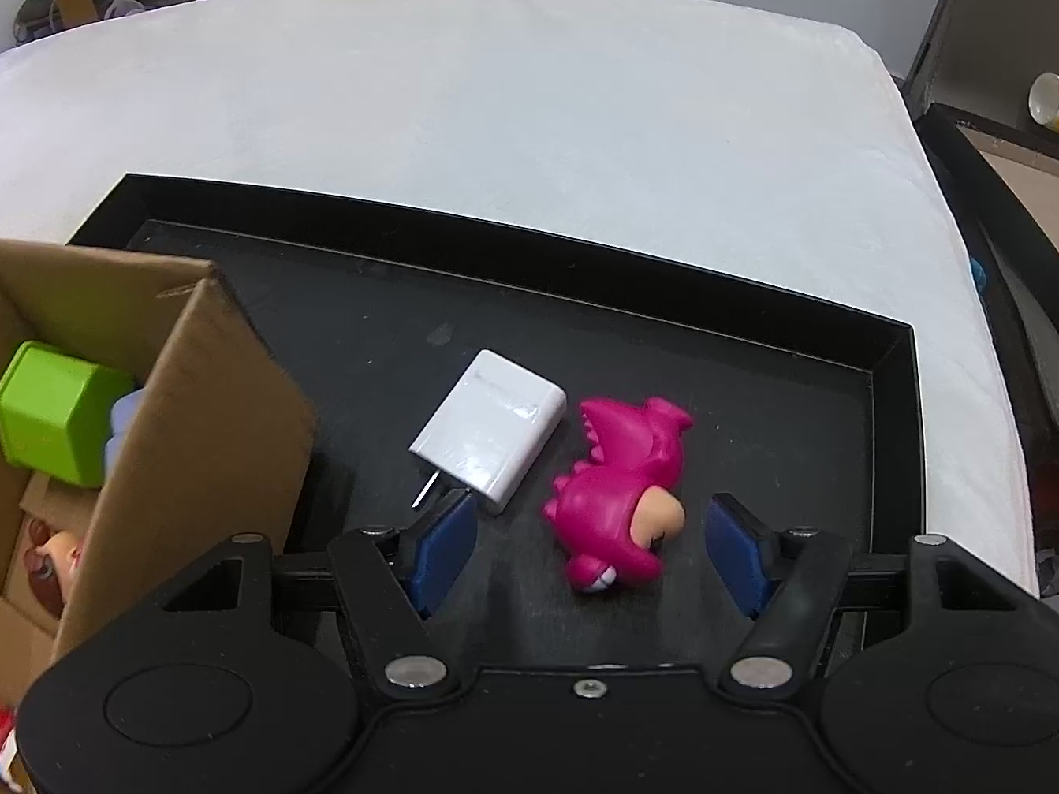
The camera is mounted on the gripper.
Suppose someone pokes the open cardboard box @ (203, 425) so it slides left in the picture; does it go away from the centre or toward the centre of the frame? -> away from the centre
If every pixel's x were replaced by width minus x, which side would the black tray @ (811, 409) land on, left or right? -> left
